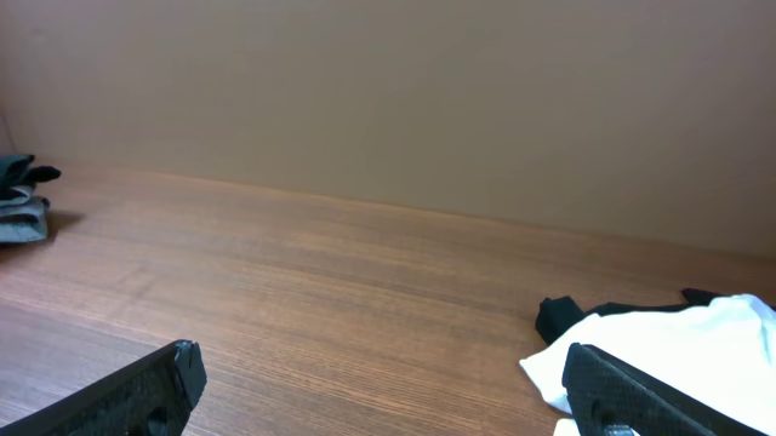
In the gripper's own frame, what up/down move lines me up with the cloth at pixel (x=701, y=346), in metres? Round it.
You'd move 0.18 metres down.
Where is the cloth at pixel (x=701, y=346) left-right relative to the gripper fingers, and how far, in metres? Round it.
Close to 0.28 metres right.
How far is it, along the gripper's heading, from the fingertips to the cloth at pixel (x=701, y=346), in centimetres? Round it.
20 centimetres from the fingertips.
